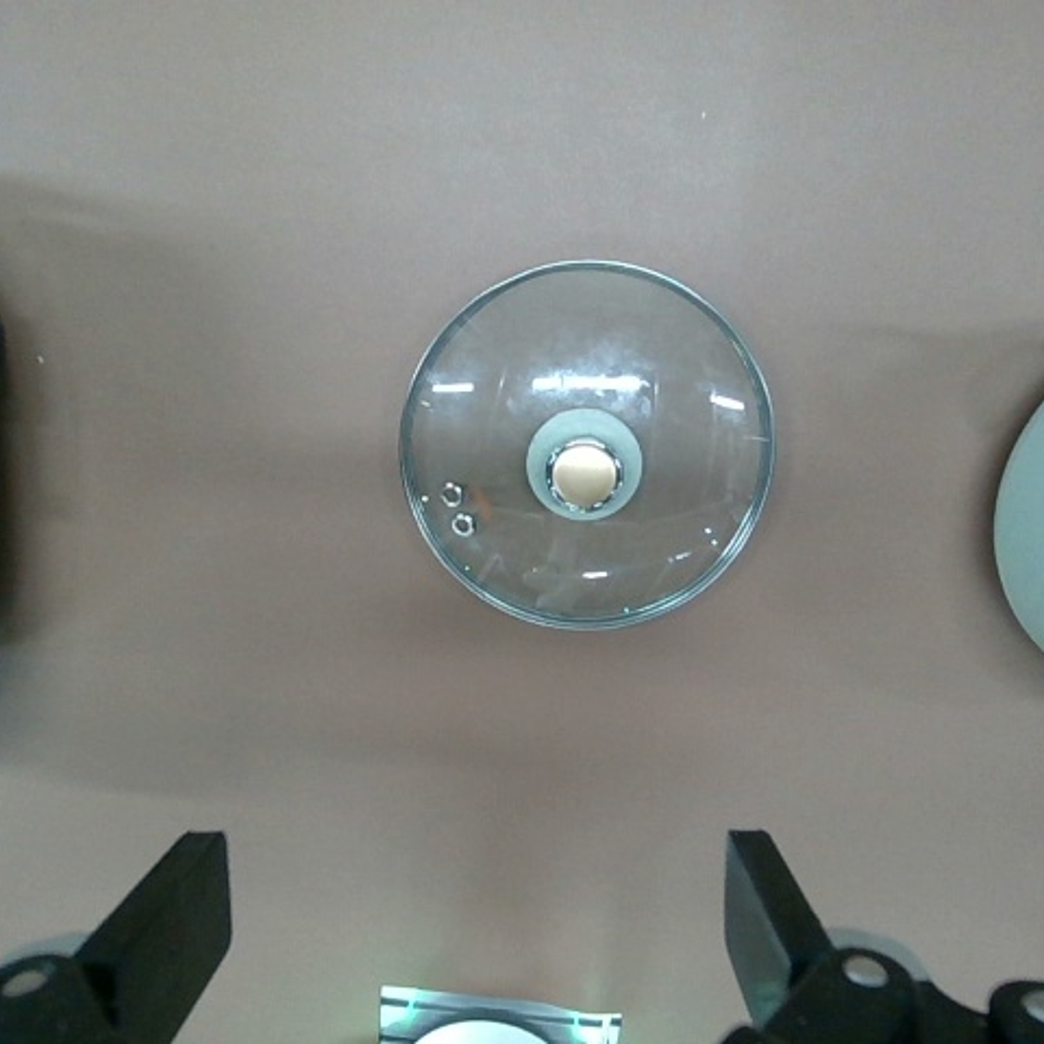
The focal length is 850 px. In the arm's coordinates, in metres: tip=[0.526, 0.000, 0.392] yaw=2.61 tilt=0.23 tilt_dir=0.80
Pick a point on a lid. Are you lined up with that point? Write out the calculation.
Lid: at (586, 425)
Spot straight below the gripper: (547, 452)
Error right in the image ≈ 0.023 m
Error up in the image ≈ 0.014 m
Image right, in the arm's axes = (cos(yaw), sin(yaw)) = (cos(2.61), sin(2.61)) = (-0.862, 0.507)
Image up, in the arm's axes = (-sin(yaw), cos(yaw)) = (-0.507, -0.862)
Move = error right × image right + error up × image up = 0.023 × (-0.862, 0.507) + 0.014 × (-0.507, -0.862) = (-0.027, 0.000) m
Target = tip + move = (0.526, 0.000) + (-0.027, 0.000) = (0.499, 0.000) m
Distance to move = √((-0.027)² + 0.000²) = 0.027 m
Lined up (within 0.02 m)? 0.027 ≥ 0.02, so no
